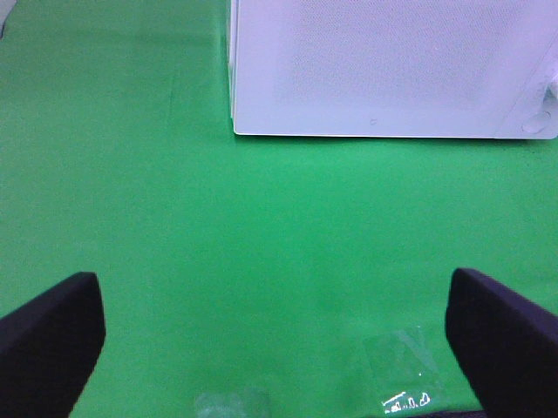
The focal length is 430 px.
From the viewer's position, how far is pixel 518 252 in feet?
1.48

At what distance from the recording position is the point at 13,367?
81 mm

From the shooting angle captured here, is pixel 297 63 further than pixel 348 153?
No

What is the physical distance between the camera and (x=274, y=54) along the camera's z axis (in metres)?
0.44

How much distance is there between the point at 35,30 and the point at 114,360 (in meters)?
0.56

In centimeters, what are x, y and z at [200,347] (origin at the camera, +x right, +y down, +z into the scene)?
(-6.5, 13.3, 36.5)

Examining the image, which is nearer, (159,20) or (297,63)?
(297,63)

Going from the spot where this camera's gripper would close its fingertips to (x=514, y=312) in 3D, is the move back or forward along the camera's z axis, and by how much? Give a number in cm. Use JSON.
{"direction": "back", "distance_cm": 2.8}

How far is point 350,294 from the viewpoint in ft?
1.33

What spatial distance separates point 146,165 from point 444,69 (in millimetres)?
351

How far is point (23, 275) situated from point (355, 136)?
0.38m

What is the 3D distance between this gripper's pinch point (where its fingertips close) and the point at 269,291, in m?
0.29

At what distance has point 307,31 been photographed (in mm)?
423

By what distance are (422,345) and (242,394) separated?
161 mm

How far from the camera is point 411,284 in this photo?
1.375 feet

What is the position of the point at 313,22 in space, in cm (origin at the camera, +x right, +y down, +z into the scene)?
(3.5, -16.2, 41.8)

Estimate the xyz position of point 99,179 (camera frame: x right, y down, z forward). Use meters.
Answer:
(-0.197, -0.011, 0.481)

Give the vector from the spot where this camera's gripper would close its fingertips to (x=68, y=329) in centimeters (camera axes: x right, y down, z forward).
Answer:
(-4.9, 0.1, -1.9)

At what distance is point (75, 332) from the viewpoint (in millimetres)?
105

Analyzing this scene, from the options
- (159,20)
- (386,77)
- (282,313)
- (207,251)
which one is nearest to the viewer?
(282,313)

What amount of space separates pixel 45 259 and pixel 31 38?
1.348ft

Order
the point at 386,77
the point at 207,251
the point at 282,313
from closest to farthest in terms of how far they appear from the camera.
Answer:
1. the point at 282,313
2. the point at 207,251
3. the point at 386,77

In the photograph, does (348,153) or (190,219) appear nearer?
(190,219)

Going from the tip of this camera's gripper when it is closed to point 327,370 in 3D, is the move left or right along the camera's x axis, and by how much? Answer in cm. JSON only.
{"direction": "right", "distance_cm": 4.2}

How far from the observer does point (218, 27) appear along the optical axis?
714 millimetres

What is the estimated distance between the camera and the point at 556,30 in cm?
45.8

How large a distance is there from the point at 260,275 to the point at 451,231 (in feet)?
0.70
